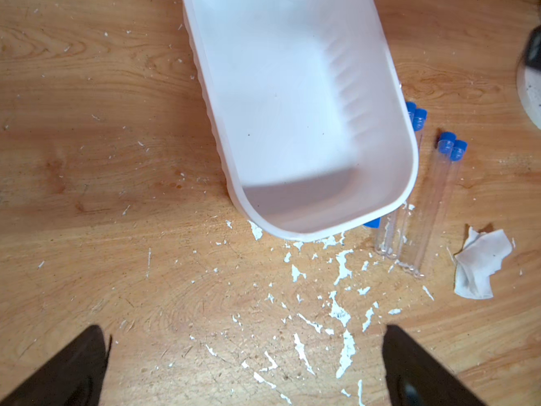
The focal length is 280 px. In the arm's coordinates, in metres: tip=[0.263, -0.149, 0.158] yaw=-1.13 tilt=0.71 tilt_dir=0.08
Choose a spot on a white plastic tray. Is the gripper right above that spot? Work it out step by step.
White plastic tray: at (315, 142)
Where the gripper would land: (195, 281)
Gap right in the picture ≈ 0.116 m
Gap up in the picture ≈ 0.122 m
Picture right, in the arm's axes = (cos(yaw), sin(yaw)) = (cos(-1.13), sin(-1.13)) = (0.427, -0.904)
Picture up, in the arm's axes = (-sin(yaw), cos(yaw)) = (0.904, 0.427)
Move = gap right · picture right + gap up · picture up = 0.116 · (0.427, -0.904) + 0.122 · (0.904, 0.427) = (0.160, -0.053) m
New position = tip + move = (0.263, -0.149) + (0.160, -0.053) = (0.423, -0.202) m
Distance to move = √(0.160² + (-0.053)²) = 0.169 m
Lined up (within 0.02 m)? 0.169 ≥ 0.02, so no
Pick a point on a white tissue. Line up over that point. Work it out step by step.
White tissue: at (487, 248)
Where the gripper would land: (195, 281)
Gap right in the picture ≈ 0.328 m
Gap up in the picture ≈ 0.021 m
Picture right, in the arm's axes = (cos(yaw), sin(yaw)) = (cos(-1.13), sin(-1.13)) = (0.427, -0.904)
Picture up, in the arm's axes = (-sin(yaw), cos(yaw)) = (0.904, 0.427)
Move = gap right · picture right + gap up · picture up = 0.328 · (0.427, -0.904) + 0.021 · (0.904, 0.427) = (0.159, -0.288) m
New position = tip + move = (0.263, -0.149) + (0.159, -0.288) = (0.422, -0.437) m
Distance to move = √(0.159² + (-0.288)²) = 0.329 m
Lined up before moving (within 0.02 m)? 0.329 ≥ 0.02, so no
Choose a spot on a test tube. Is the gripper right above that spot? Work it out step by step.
Test tube: at (419, 225)
Where the gripper would land: (195, 281)
Gap right in the picture ≈ 0.238 m
Gap up in the picture ≈ 0.045 m
Picture right, in the arm's axes = (cos(yaw), sin(yaw)) = (cos(-1.13), sin(-1.13)) = (0.427, -0.904)
Picture up, in the arm's axes = (-sin(yaw), cos(yaw)) = (0.904, 0.427)
Move = gap right · picture right + gap up · picture up = 0.238 · (0.427, -0.904) + 0.045 · (0.904, 0.427) = (0.142, -0.196) m
New position = tip + move = (0.263, -0.149) + (0.142, -0.196) = (0.405, -0.345) m
Distance to move = √(0.142² + (-0.196)²) = 0.242 m
Lined up (within 0.02 m)? 0.242 ≥ 0.02, so no
